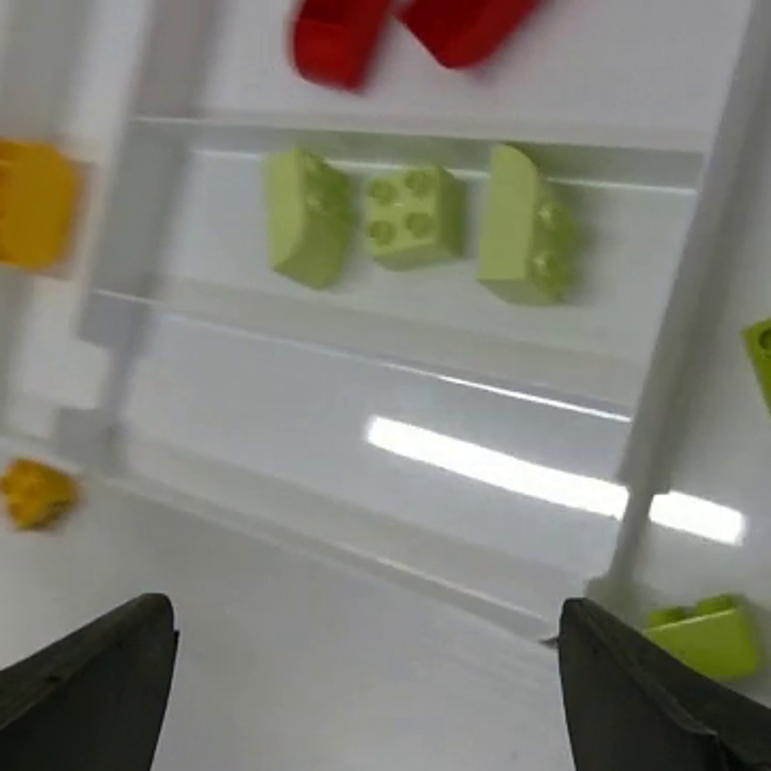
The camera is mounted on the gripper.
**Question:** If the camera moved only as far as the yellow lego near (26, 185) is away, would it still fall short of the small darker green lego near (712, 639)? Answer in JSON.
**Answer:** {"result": "no"}

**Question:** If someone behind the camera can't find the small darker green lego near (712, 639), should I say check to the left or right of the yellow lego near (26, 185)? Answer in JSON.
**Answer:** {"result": "right"}

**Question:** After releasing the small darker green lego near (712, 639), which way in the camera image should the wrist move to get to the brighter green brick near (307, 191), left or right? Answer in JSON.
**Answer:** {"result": "left"}

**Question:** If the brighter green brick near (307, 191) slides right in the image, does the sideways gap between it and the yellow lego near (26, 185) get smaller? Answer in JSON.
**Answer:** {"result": "no"}

